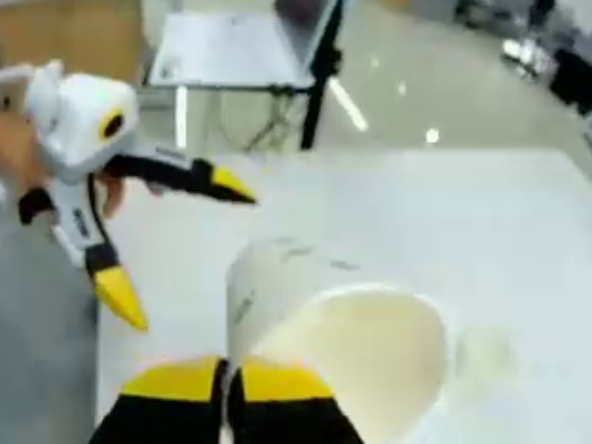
Pick the farther one: the point at 48,120 or the point at 537,14. Reply in plain English. The point at 537,14 sits farther back.
Kindly provide the distance between the point at 346,122 and the point at 84,69. Reply in plain English. approx 158.3 cm
How far is the point at 484,274 from me, looking through this camera? Reply in plain English. Somewhere near 62.1 cm.
Range to the point at 511,209? Reply in plain English. It's about 76.0 cm away.
Let me know the depth of the point at 84,69. Reply in plain English. Somewhere near 172.5 cm.
Is the point at 346,122 nearer than 400 cm to the camera or not? Answer yes or no. yes
What's the range from the camera to the point at 103,370? Reply in plain English. Close to 39.4 cm.
Give an estimate of the distance between the point at 484,274 and the point at 537,14. Reply in plain English. They're about 503.4 cm apart.
